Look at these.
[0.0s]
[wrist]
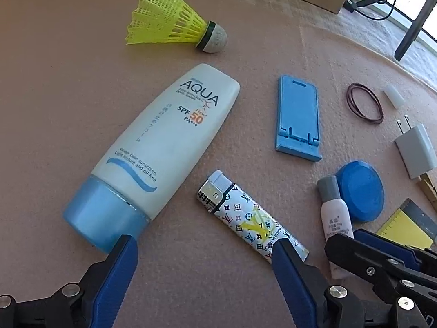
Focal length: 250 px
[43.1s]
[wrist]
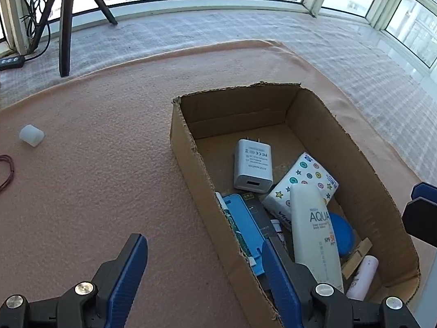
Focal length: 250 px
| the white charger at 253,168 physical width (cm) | 4 |
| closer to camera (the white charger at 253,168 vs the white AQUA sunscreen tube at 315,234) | white AQUA sunscreen tube |
